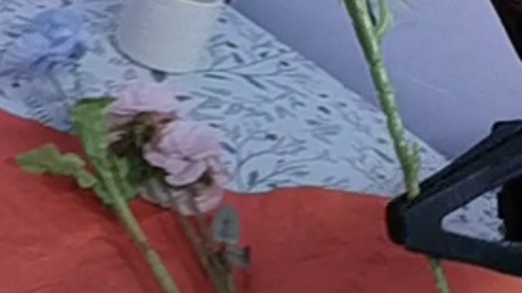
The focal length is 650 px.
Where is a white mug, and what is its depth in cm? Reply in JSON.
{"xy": [171, 14], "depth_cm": 62.5}
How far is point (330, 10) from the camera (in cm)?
92.1
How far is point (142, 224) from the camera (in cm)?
45.4
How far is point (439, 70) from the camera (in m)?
0.870
